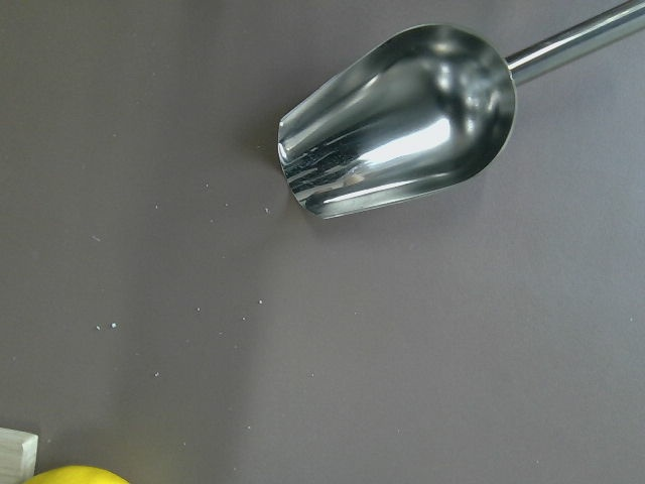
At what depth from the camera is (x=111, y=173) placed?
320 mm

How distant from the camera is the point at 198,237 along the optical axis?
32.0cm

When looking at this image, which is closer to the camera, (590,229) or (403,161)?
(403,161)

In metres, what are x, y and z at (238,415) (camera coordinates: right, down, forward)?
(-0.059, 0.121, 0.323)

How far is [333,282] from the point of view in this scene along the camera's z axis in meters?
0.320

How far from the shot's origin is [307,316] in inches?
12.61

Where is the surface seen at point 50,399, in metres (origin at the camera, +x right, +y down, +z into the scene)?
(-0.190, 0.111, 0.324)

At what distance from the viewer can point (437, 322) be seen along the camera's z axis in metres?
0.319

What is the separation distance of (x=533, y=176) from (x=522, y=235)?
0.040 m

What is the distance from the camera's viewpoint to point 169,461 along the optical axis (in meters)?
0.324

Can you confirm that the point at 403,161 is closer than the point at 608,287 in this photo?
Yes

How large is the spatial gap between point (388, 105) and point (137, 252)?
19.4 centimetres

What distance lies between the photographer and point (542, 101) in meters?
0.315

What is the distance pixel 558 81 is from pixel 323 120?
16.4 cm

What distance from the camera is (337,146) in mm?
294

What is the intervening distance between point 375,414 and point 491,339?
9.5 cm
